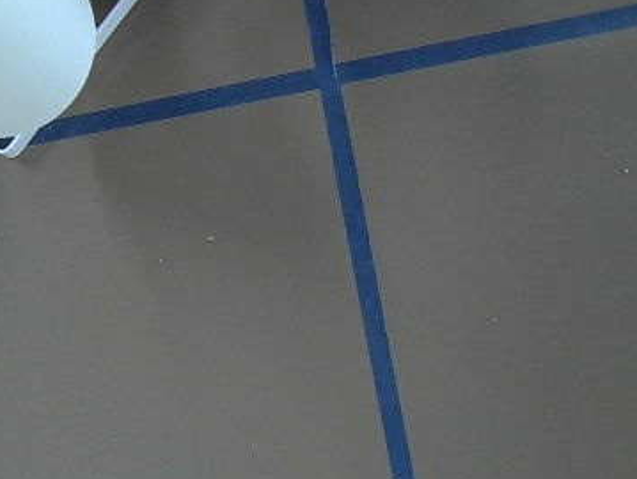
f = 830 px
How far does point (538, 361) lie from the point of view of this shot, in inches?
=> Approximately 15.3 inches.
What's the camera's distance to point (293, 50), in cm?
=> That's 39.0 centimetres.
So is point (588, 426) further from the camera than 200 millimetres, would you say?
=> Yes
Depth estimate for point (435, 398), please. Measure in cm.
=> 38.7 centimetres from the camera.
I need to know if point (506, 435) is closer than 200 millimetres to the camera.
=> No
